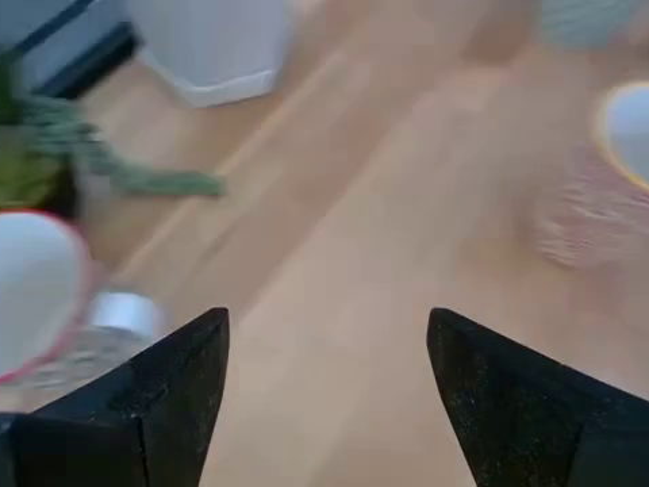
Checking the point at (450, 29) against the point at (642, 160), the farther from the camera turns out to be the point at (450, 29).
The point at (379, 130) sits 37.2 cm from the camera.
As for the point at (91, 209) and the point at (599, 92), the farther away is the point at (599, 92).
